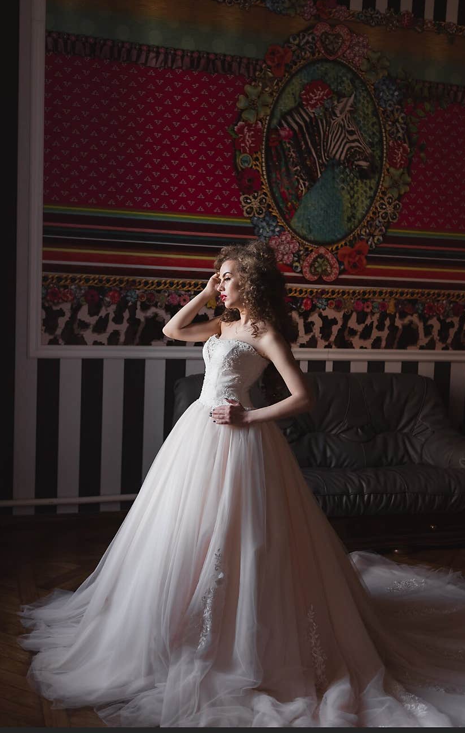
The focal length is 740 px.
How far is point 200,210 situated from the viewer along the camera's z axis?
14.1ft

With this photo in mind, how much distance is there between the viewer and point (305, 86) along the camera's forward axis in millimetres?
4450

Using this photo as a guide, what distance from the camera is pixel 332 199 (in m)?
4.57

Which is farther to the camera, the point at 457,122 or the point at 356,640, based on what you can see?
the point at 457,122

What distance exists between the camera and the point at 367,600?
8.92 feet

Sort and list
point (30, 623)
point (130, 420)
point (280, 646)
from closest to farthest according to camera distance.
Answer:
point (280, 646) < point (30, 623) < point (130, 420)

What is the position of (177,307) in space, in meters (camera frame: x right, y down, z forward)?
(-0.31, -0.34, 4.30)

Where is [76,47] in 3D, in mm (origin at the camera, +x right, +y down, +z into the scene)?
(-826, -1695, 3964)

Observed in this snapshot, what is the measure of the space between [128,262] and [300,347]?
117 centimetres

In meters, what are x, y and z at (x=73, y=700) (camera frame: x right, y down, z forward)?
(-0.48, 1.01, 2.24)

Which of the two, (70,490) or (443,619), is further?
(70,490)

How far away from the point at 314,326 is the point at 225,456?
224 centimetres

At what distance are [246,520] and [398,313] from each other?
2.72 meters

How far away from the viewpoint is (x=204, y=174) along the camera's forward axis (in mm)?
4291

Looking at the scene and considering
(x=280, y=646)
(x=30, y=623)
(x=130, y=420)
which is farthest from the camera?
(x=130, y=420)

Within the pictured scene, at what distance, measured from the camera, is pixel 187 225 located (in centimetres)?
429

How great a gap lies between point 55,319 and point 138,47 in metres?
1.56

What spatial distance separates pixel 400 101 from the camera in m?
4.63

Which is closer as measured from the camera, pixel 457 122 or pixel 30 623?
pixel 30 623

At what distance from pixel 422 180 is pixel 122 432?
246 cm

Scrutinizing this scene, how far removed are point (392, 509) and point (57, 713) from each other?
6.98ft

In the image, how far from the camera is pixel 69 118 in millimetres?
3988

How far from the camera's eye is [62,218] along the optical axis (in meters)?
4.04
